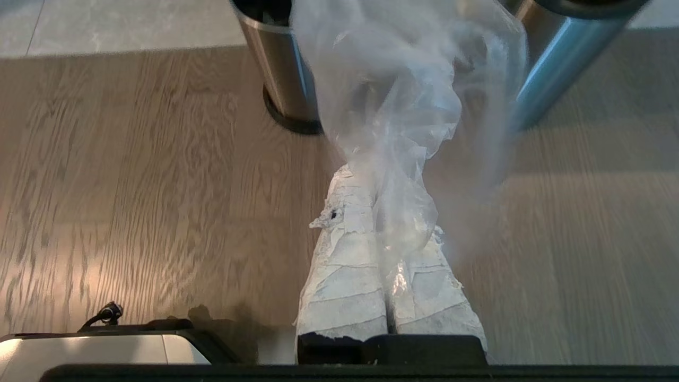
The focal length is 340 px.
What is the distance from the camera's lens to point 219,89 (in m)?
0.823

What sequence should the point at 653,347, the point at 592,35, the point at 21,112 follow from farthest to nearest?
the point at 21,112 → the point at 653,347 → the point at 592,35

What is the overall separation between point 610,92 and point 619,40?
15.3cm

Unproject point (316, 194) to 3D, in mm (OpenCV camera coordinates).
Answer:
(-52, 5, 729)

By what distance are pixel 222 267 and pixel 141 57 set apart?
588 millimetres

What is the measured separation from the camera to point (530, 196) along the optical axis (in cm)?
71.0

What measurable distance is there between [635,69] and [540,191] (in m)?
0.409

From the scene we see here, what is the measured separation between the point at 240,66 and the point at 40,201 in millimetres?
545

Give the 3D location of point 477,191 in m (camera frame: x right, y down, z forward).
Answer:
(0.286, -0.003, 0.718)

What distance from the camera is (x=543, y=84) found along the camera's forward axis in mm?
614

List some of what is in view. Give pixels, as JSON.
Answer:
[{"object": "trash bag", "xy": [403, 101]}]

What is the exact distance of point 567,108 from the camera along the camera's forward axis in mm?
770

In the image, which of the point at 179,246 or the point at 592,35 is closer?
the point at 592,35

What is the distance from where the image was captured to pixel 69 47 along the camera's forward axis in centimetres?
88.8

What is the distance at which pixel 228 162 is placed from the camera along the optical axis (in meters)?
0.764

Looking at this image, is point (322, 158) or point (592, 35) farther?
point (322, 158)

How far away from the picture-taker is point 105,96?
2.737 ft

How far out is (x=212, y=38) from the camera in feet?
2.861
